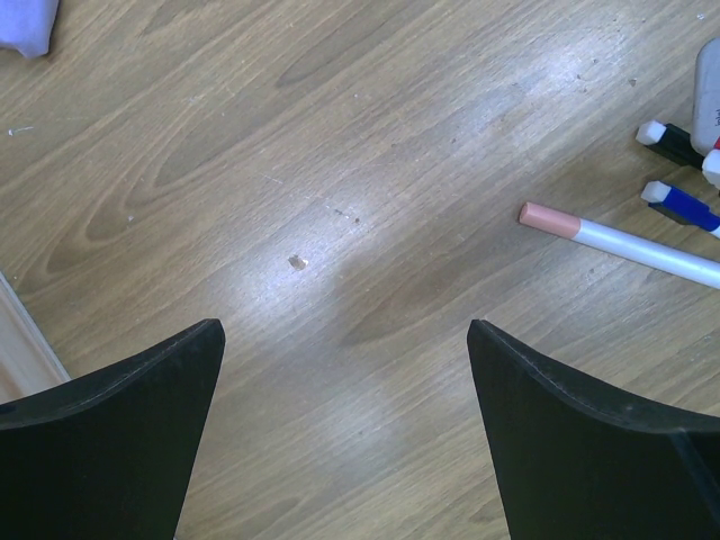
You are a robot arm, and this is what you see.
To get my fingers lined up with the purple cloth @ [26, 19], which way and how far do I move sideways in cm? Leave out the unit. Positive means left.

+18.2

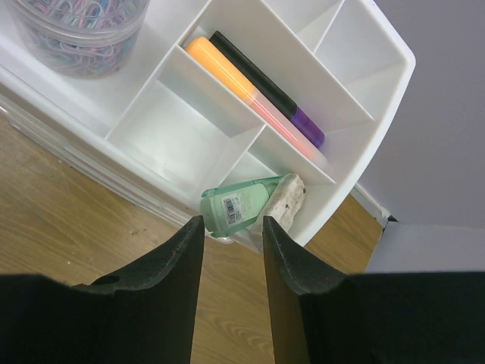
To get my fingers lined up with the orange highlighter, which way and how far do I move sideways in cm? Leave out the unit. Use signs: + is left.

+1.6

